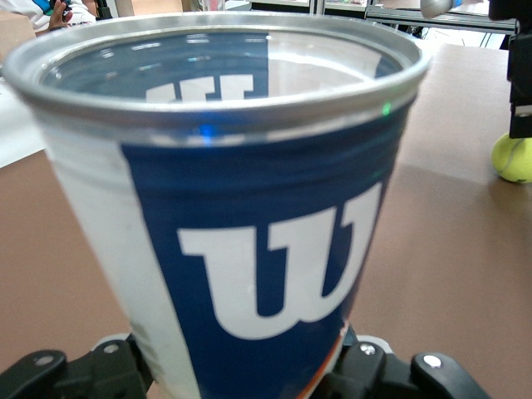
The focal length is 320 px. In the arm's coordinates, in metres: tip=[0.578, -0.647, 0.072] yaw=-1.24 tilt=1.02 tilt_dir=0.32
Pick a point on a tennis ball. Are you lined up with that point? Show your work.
Tennis ball: at (512, 153)
Where the gripper would land if lowered straight down: (252, 387)
Gap right in the picture ≈ 0.289 m
Gap up in the picture ≈ 0.228 m
Picture right, in the arm's axes = (cos(yaw), sin(yaw)) = (cos(-1.24), sin(-1.24)) = (0.325, -0.946)
Picture up, in the arm's axes = (-sin(yaw), cos(yaw)) = (0.946, 0.325)
Move = gap right × picture right + gap up × picture up = 0.289 × (0.325, -0.946) + 0.228 × (0.946, 0.325) = (0.310, -0.199) m
Goal = tip + move = (0.578, -0.647) + (0.310, -0.199) = (0.888, -0.846) m
Distance to move = √(0.310² + (-0.199)²) = 0.368 m
Lined up (within 0.02 m)? 0.368 ≥ 0.02, so no
